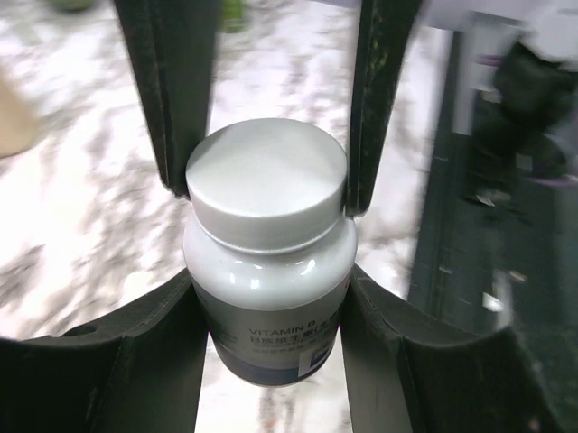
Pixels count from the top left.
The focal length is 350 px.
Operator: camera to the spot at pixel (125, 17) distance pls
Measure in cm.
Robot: around 6.6cm
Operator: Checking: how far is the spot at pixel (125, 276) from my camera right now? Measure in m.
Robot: around 0.359m
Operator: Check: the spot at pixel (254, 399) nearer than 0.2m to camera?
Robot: nope
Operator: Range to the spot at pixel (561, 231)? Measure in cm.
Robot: around 40.2cm
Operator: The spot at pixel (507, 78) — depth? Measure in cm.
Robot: around 36.3cm
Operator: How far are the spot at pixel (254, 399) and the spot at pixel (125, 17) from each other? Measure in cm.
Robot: around 31.1cm
